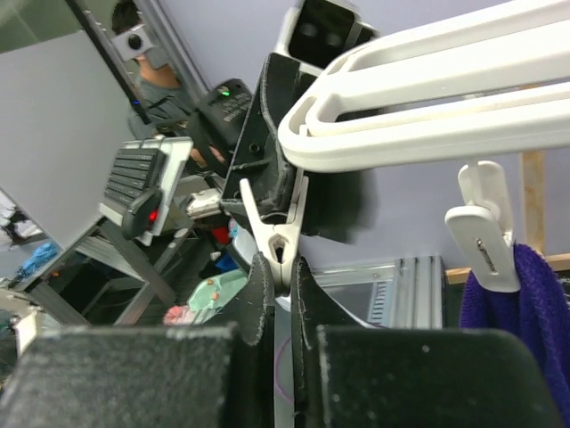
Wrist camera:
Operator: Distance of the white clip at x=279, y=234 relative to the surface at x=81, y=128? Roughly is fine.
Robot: approx. 231 cm
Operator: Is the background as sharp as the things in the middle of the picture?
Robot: No, the background looks blurrier than the objects in the middle.
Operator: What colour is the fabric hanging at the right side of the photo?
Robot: The fabric is a deep purple-blue.
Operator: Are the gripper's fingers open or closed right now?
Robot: Closed, or nearly so
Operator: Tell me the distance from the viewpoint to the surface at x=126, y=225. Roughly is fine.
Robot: approx. 60 cm
